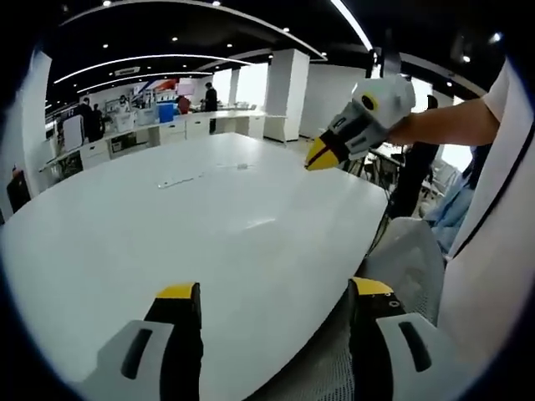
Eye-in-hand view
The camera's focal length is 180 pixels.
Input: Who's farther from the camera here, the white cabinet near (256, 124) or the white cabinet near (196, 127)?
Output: The white cabinet near (256, 124), it's more distant.
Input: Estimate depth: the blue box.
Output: Roughly 77.1 inches.
